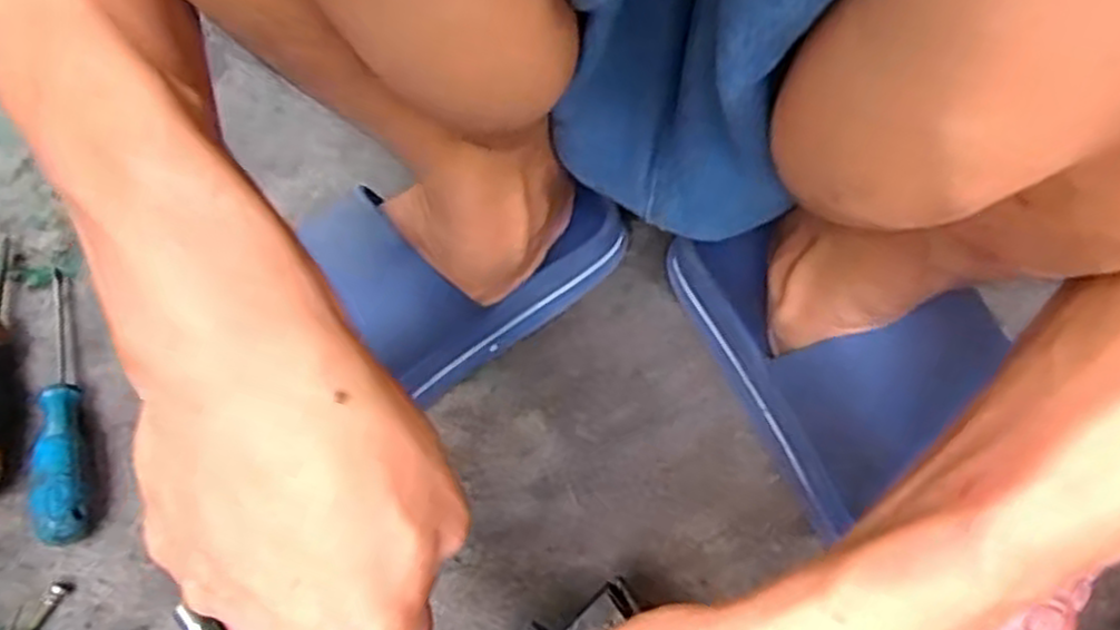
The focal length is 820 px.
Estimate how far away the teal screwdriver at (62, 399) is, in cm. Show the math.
Edge pixels: (60, 269), (59, 544)
Real size across the view ≈ 15.6 cm
Size in pixels = √((60 - 59)² + (544 - 269)²) = 275 px
Depth = focal length × real size / size in pixels = 820 × 15.6 / 275 = 46.5 cm
